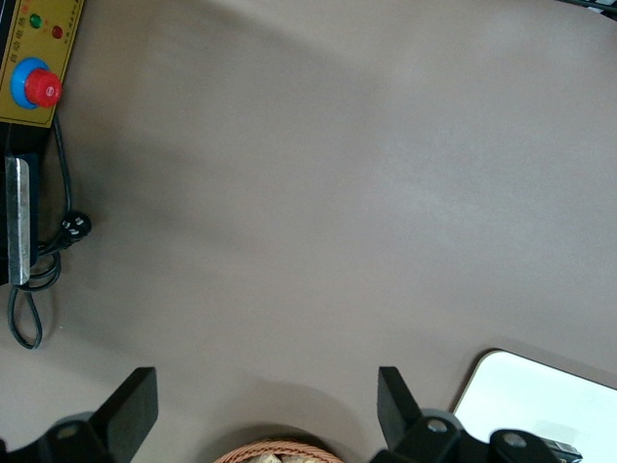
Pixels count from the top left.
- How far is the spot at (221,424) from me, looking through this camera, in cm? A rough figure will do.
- Around 57 centimeters
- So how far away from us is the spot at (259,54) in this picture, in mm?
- Around 488 millimeters
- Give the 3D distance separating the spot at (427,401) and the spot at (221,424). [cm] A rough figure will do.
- Around 31 centimeters
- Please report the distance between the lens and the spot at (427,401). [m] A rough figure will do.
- Around 0.56 meters
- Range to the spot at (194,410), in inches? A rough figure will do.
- Around 23 inches
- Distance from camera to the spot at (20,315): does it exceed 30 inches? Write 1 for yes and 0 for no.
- 0
